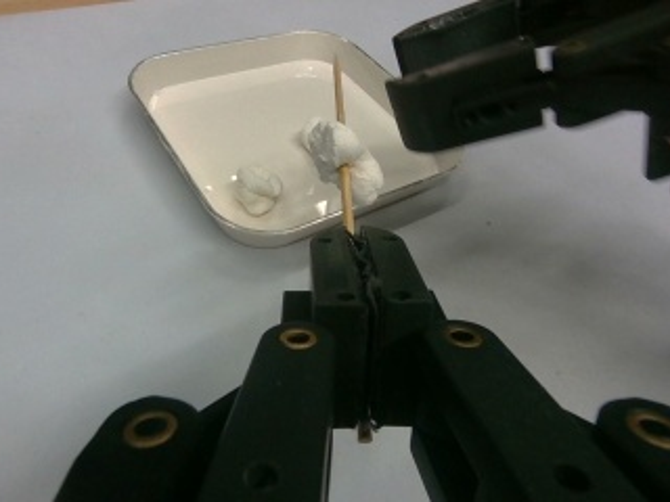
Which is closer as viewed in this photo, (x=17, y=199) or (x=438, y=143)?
(x=438, y=143)

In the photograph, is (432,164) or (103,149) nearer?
(103,149)

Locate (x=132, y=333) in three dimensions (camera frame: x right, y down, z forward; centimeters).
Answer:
(-7.9, 3.2, 17.2)

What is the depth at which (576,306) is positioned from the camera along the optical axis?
0.224 meters

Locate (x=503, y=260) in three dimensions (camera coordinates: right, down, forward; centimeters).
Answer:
(8.4, 0.5, 23.4)

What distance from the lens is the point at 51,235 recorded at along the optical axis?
19.3cm

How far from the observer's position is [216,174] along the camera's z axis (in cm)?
23.1

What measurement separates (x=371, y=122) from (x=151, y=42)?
160 millimetres

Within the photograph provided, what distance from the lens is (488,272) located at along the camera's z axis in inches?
8.92

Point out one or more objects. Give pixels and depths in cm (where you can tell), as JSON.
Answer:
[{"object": "shallow square white ceramic dish", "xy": [181, 67], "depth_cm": 26.7}, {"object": "thin wooden skewer", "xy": [348, 195]}]

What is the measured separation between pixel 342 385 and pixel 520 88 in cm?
9.0

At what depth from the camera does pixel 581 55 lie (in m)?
0.106

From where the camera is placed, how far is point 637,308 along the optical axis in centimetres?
23.0

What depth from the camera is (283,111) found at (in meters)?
0.274

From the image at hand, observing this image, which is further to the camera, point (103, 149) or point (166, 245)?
point (103, 149)

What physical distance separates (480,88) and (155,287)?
14.3 cm

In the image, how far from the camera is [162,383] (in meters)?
0.163

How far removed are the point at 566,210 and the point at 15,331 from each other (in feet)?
0.914
